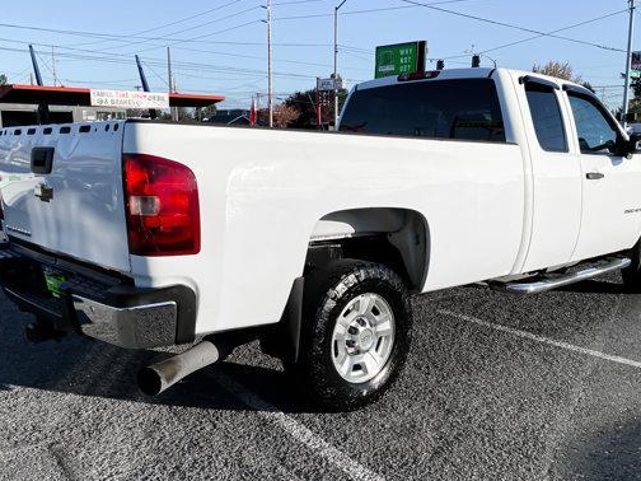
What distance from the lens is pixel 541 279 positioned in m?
4.97

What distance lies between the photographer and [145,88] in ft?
17.7

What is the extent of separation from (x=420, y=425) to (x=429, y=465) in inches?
16.1

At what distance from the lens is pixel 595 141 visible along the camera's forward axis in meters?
5.40

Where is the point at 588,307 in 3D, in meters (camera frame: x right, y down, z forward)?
(2.49, 0.62, 5.86)

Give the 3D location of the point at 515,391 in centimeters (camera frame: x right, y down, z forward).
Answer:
(121, 93, 389)

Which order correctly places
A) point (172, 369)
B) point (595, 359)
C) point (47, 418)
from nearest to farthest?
point (172, 369), point (47, 418), point (595, 359)

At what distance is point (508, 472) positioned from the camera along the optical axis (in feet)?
9.71

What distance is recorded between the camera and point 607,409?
3653mm

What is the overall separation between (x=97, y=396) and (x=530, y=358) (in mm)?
2907

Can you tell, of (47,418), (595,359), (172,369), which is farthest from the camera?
(595,359)

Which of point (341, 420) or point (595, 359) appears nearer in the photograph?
point (341, 420)

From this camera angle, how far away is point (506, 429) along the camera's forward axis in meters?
3.39

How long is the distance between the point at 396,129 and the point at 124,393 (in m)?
2.90

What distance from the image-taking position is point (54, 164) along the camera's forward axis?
3.30 metres

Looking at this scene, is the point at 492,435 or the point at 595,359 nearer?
the point at 492,435

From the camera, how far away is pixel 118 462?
3086mm

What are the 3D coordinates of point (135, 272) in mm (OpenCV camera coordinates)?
(-806, 142, 2797)

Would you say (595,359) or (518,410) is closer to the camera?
(518,410)

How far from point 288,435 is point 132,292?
1.17 metres

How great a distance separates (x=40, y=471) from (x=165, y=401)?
34.3 inches

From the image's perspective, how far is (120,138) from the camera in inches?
108

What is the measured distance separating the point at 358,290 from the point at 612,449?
5.00 ft
